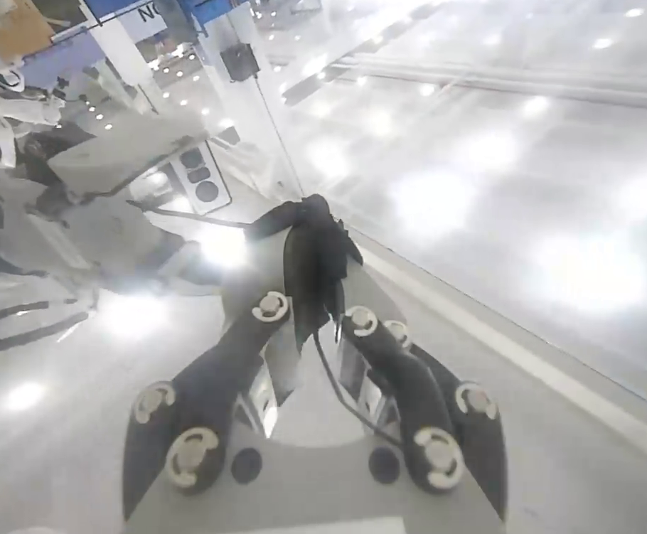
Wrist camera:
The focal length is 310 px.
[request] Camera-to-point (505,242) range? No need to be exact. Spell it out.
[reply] Fourteen feet
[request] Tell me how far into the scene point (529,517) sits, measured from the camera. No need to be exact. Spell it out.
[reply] Nine feet
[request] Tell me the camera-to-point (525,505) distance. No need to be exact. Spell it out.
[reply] Ten feet
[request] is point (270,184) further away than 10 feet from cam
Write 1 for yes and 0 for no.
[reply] 1
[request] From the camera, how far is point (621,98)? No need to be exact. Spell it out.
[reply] Thirteen feet
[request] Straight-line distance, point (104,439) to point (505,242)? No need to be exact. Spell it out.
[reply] Twenty-one feet
